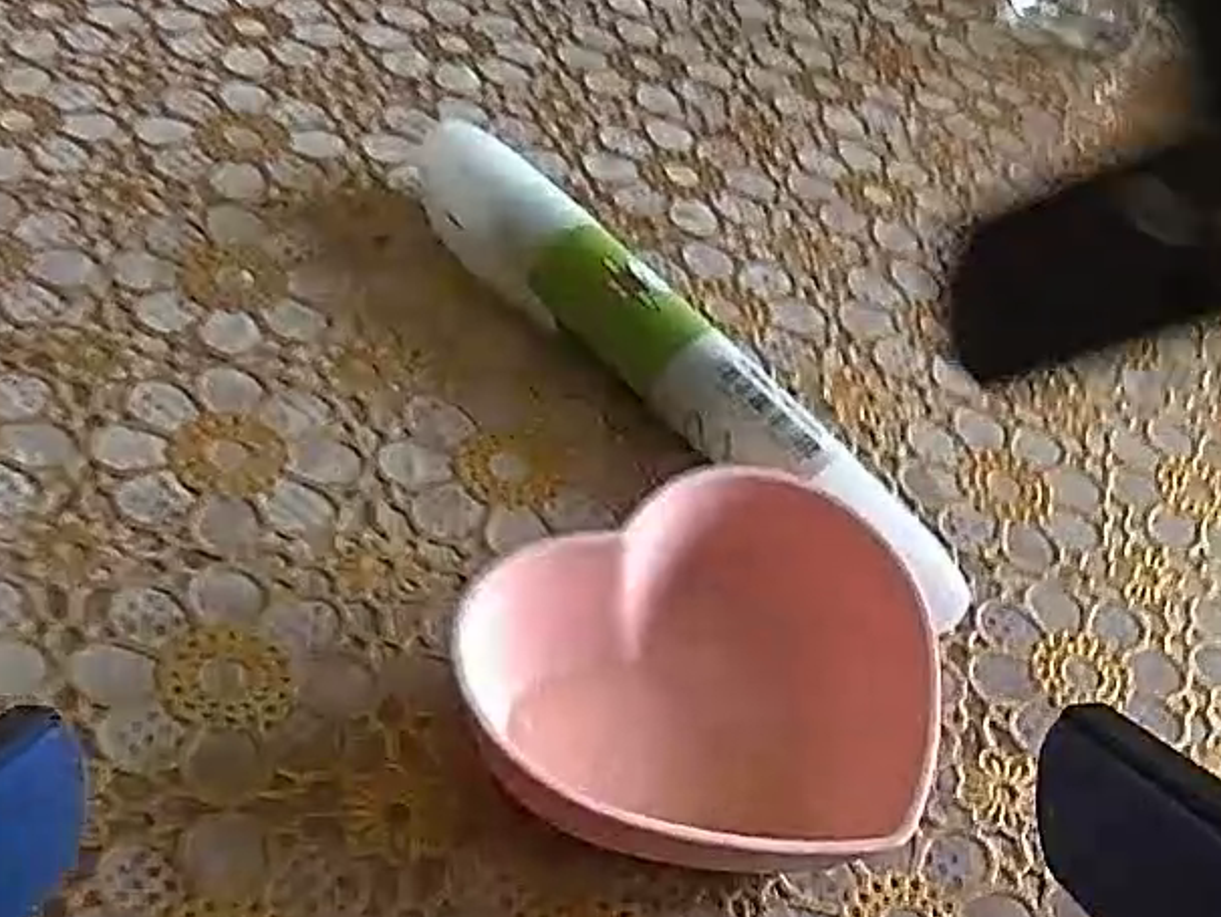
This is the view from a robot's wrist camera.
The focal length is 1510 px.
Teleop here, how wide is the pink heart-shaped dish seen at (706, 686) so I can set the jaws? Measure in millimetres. 71 millimetres
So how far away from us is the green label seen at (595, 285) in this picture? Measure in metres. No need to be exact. 0.28 metres
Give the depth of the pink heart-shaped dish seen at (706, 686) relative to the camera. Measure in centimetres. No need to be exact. 23 centimetres
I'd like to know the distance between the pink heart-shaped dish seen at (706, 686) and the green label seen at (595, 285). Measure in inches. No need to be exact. 3 inches
